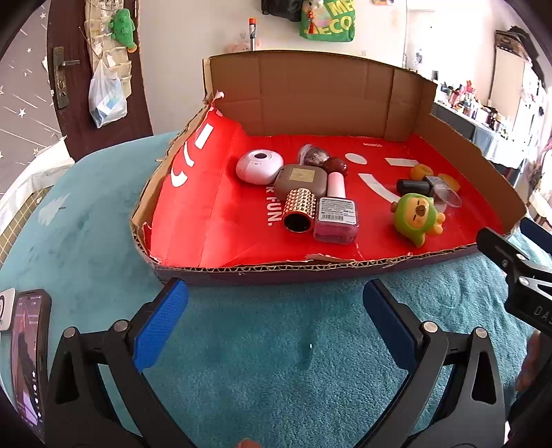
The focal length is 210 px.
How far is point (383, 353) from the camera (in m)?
0.102
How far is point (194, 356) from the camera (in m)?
0.103
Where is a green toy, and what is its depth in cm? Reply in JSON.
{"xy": [416, 216], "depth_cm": 14.7}
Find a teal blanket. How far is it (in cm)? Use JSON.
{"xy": [286, 364], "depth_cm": 10.3}
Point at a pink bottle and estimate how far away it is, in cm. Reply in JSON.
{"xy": [336, 224], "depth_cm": 15.3}
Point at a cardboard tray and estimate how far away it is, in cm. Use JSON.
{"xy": [344, 95], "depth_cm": 27.5}
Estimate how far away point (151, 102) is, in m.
1.078
